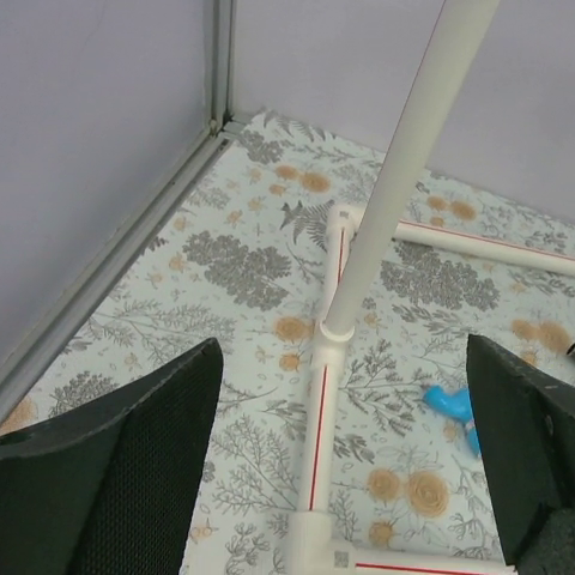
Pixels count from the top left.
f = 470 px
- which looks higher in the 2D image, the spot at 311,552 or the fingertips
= the fingertips
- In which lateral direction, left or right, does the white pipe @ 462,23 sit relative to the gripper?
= right
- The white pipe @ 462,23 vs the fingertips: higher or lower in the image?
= higher
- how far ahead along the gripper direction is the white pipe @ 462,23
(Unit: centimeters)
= 16.0
